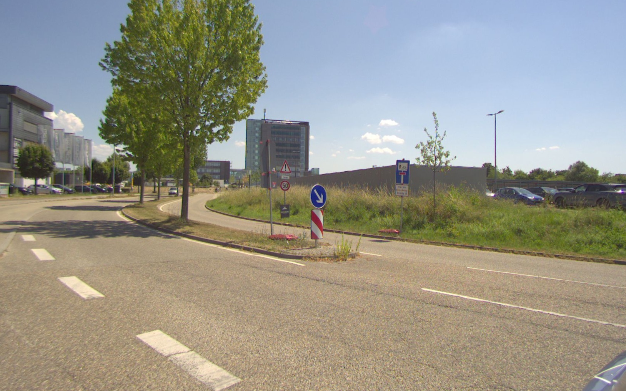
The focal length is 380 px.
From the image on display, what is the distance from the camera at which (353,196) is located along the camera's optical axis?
20.6 m

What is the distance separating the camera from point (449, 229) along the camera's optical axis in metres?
14.7

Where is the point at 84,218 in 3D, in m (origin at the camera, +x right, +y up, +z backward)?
(-10.44, -1.02, -17.14)

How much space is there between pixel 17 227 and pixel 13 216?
5729 millimetres

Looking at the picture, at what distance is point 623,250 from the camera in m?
11.5

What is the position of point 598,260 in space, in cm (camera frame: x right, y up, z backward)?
(797, -175, -1098)

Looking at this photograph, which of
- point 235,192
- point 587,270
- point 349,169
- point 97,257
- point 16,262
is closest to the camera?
point 16,262

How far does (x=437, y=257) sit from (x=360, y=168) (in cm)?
1736

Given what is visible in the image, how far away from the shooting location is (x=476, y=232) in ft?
46.5

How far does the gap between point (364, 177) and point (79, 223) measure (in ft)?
57.3

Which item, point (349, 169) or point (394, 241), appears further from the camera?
point (349, 169)

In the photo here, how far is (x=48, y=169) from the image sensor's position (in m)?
38.9

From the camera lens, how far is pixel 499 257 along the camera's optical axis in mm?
10884

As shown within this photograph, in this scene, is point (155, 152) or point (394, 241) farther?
point (155, 152)

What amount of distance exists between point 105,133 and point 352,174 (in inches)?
693

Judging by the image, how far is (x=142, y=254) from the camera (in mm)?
8270

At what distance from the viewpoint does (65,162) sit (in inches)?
1911

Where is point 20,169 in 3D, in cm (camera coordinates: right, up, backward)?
(-2986, 260, -3795)

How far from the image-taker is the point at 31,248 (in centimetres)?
795

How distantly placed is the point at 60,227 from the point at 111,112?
591 inches

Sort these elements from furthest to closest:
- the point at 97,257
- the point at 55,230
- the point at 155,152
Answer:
the point at 155,152
the point at 55,230
the point at 97,257

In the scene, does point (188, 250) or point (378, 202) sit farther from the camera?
point (378, 202)

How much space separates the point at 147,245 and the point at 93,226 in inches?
229
